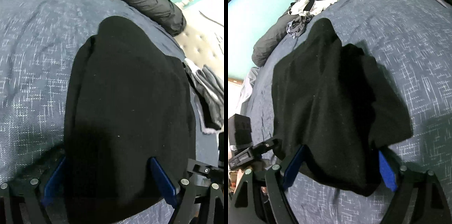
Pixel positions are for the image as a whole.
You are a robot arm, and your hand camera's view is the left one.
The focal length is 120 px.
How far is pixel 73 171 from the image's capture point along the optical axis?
9.2 cm

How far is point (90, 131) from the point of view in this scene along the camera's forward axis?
4.22 inches

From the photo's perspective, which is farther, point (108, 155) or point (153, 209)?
point (153, 209)

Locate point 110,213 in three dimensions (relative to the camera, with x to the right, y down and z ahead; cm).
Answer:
(-0.1, 10.1, 8.7)

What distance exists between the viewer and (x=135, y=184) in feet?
0.335

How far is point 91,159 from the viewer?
0.099 meters

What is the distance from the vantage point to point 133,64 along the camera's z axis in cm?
15.1

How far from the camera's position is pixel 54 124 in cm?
10.9

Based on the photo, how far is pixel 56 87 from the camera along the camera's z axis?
121 millimetres

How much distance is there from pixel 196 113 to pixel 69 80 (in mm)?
496

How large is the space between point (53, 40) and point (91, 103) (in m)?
0.115

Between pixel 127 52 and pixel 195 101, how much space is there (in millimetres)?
468

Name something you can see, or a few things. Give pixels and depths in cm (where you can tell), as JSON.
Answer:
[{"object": "black folded garment", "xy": [124, 107], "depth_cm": 12.8}, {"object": "dark bolster", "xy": [153, 9]}, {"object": "blue patterned bedspread", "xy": [2, 88]}]

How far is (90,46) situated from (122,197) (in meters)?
0.193

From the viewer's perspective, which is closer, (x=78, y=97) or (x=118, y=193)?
(x=118, y=193)

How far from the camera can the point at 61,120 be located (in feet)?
0.378

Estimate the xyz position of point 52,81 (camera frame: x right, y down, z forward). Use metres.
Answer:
(-0.067, -0.036, 0.119)

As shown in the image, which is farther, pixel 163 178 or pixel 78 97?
pixel 78 97
